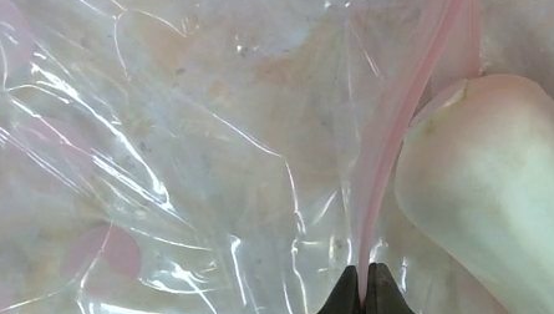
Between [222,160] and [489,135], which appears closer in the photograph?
[489,135]

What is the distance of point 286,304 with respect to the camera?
189mm

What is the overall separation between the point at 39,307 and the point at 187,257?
54 mm

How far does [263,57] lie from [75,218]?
0.084m

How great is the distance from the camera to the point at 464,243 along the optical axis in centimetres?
13.7

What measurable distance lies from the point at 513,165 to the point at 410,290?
0.071 metres

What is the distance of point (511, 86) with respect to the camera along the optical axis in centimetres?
14.2

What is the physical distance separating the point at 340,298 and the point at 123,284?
0.105 metres

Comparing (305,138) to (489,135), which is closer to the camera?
(489,135)

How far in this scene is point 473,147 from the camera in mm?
132

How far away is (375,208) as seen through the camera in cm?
18.5

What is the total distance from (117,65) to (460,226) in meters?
0.125

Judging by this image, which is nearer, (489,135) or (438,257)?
(489,135)

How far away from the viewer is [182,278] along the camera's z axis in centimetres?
19.2

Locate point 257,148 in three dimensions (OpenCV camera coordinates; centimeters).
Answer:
(-0.6, -0.2, 18.9)

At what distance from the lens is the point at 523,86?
0.467 feet

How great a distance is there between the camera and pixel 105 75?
193 mm

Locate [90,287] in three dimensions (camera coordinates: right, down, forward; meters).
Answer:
(-0.063, 0.045, 0.195)

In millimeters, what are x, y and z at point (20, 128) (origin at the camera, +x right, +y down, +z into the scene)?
(-84, -9, 196)

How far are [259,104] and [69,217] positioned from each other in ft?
0.247

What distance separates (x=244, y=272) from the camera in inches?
7.48
